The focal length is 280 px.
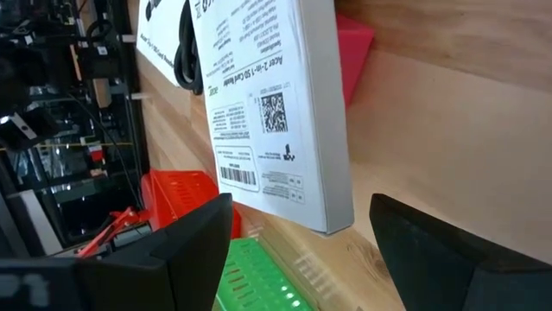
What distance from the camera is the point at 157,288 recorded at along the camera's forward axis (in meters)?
0.05

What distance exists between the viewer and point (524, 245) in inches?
3.46

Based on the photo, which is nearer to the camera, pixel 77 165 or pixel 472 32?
pixel 472 32

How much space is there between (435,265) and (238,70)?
94mm

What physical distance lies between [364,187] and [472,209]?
0.05m

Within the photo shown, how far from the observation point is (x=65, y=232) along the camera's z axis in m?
3.64

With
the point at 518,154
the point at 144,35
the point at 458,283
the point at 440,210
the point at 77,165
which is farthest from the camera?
the point at 77,165

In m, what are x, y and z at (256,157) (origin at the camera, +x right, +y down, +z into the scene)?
(-0.008, 0.001, 0.115)

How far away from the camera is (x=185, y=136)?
1.197 feet

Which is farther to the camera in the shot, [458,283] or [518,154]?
[518,154]

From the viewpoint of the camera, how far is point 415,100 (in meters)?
0.11

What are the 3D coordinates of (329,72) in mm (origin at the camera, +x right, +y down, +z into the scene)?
(16, -25, 85)

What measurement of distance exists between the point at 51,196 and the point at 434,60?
4.52m

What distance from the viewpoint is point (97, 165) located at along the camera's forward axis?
3654 millimetres

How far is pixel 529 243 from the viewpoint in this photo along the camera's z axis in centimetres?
8.7

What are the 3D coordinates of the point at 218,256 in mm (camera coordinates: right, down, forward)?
(-18, 32, 90)

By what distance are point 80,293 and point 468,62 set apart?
0.374 ft

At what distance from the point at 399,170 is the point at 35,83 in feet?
1.84

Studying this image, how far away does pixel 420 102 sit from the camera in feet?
0.35

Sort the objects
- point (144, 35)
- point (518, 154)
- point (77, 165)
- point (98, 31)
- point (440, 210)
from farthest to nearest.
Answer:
point (77, 165)
point (98, 31)
point (144, 35)
point (440, 210)
point (518, 154)

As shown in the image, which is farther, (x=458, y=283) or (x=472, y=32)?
(x=472, y=32)

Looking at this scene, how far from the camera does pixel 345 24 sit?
0.365 feet

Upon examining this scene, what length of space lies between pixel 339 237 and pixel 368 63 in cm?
9.5
